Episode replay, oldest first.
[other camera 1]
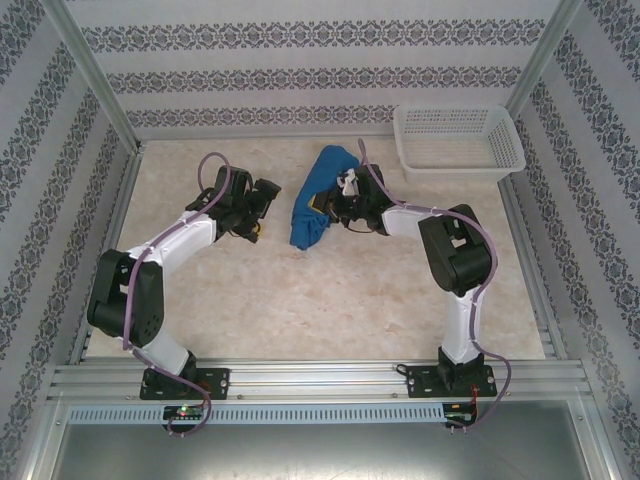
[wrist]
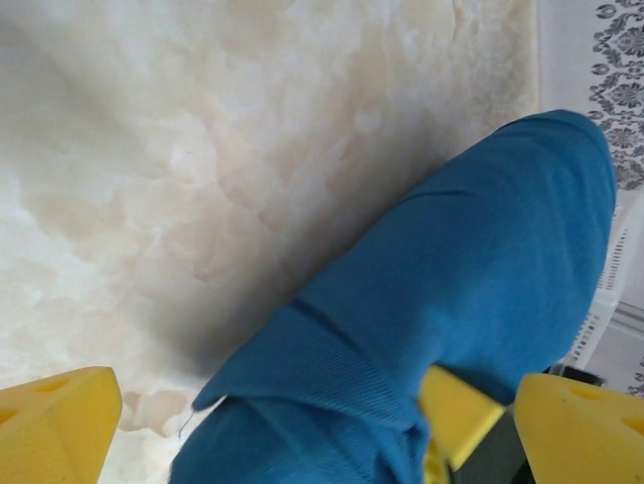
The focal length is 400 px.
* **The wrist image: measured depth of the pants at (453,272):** 7.1 inches
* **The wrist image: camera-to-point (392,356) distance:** 6.3 inches
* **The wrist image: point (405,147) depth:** 11.0 inches
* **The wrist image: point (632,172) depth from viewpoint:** 18.1 inches
